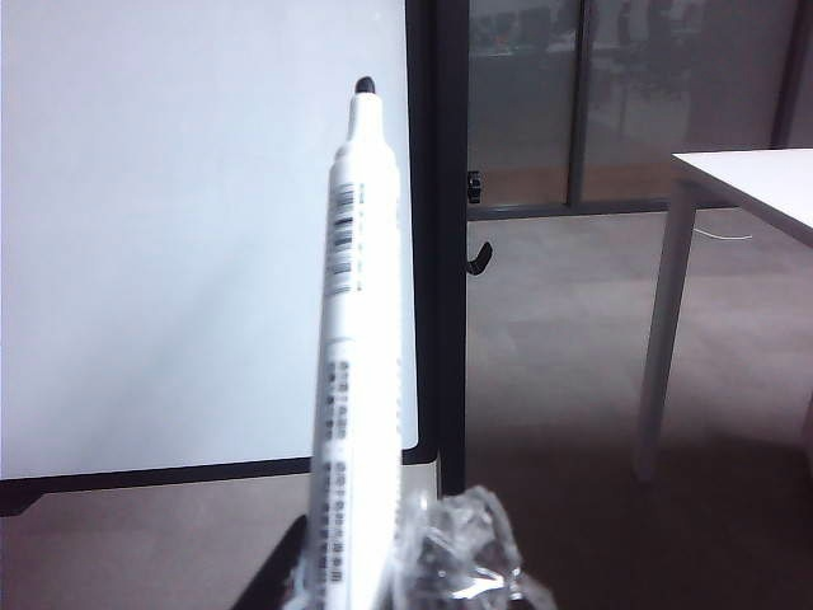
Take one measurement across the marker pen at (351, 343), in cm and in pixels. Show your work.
Real size ≈ 1.4 cm
Edges: (320, 342), (400, 347)
Size in the image = √((400 - 320)² + (347 - 342)²) = 80 px
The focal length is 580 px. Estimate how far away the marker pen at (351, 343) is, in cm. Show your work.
Distance = focal length · real size / size in the image = 580 · 1.4 / 80 = 10.2 cm
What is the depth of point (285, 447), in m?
0.48
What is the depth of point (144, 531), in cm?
133.4
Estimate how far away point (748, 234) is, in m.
2.85
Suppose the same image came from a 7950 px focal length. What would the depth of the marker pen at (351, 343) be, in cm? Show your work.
Distance = focal length · real size / size in the image = 7950 · 1.4 / 80 = 139.1 cm
